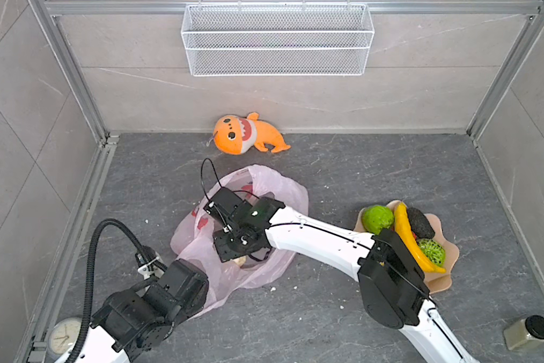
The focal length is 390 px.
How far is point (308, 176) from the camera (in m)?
1.128
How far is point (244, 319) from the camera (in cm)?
86.8
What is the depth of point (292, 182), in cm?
84.0
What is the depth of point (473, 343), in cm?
83.6
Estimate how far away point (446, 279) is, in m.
0.880
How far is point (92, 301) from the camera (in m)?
0.523
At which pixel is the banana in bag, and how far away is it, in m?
(402, 210), 0.945 m
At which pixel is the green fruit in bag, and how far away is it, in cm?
(432, 249), 88.5 cm
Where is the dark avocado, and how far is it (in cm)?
(422, 229), 93.2 cm
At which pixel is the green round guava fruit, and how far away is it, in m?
(374, 218), 0.924 m
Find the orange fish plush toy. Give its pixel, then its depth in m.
(234, 135), 1.113 m
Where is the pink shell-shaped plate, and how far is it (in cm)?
(436, 282), 88.7 cm
